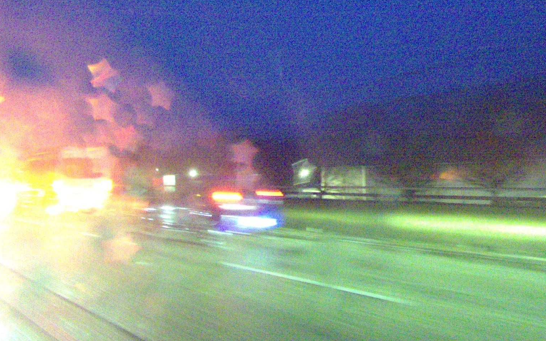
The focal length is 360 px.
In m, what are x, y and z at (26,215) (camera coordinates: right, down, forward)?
(-10.80, 1.94, 15.46)

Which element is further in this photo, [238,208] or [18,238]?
[18,238]

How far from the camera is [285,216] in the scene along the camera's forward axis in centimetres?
762

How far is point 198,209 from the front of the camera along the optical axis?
7.74 metres

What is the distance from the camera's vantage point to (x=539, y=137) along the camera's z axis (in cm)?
2822

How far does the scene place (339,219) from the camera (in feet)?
28.3

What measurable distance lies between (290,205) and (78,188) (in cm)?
876

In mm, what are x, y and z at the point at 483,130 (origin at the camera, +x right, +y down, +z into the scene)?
(17122, -3124, 29316)

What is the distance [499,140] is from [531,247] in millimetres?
26781

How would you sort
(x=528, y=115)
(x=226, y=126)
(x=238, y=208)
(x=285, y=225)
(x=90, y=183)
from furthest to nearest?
(x=226, y=126), (x=528, y=115), (x=90, y=183), (x=285, y=225), (x=238, y=208)

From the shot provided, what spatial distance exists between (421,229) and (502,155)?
85.5ft

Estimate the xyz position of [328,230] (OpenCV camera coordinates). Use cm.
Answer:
(134, 141, 863)

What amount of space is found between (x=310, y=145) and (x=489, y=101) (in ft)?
64.0

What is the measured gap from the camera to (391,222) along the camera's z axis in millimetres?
7793

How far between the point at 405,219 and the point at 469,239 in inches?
50.3

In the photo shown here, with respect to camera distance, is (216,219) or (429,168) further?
(429,168)

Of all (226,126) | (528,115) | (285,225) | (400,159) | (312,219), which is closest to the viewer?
(285,225)

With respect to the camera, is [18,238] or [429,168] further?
[429,168]

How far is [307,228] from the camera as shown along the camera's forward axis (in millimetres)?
8989

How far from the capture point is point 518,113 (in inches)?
1126

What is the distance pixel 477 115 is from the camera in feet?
96.6

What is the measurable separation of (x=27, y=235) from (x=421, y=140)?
32.8m

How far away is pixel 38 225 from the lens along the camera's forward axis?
39.8ft
